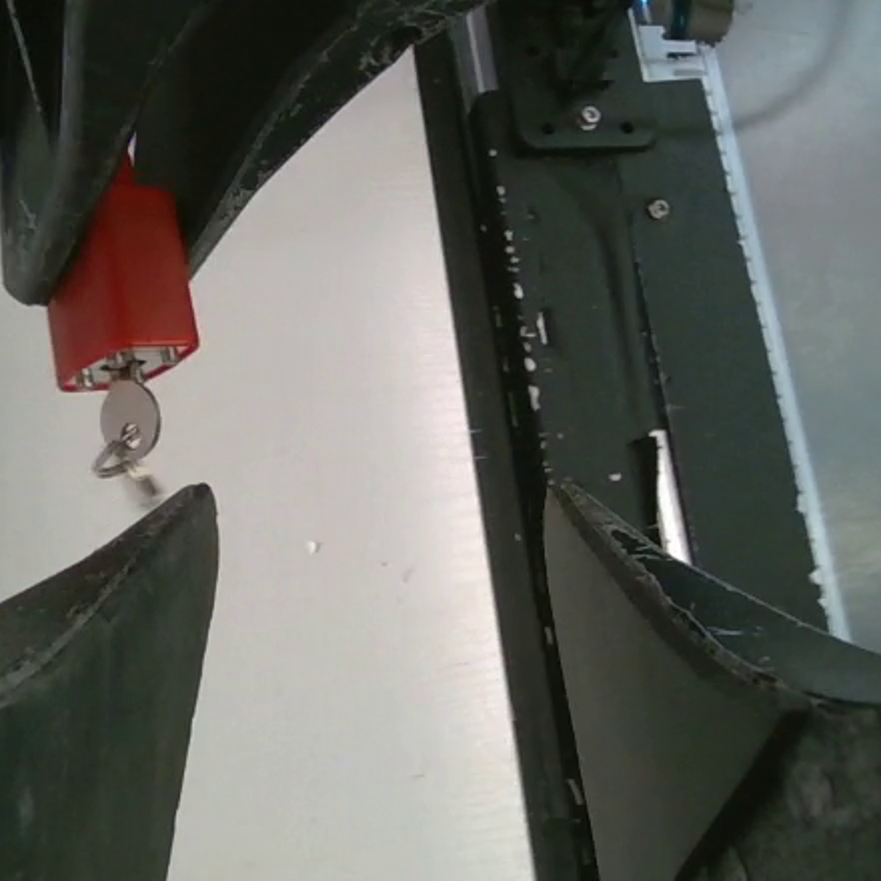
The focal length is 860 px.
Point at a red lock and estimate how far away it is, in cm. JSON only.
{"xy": [121, 311], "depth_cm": 14.7}
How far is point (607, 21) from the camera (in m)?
0.41
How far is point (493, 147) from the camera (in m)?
0.39
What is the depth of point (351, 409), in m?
0.36
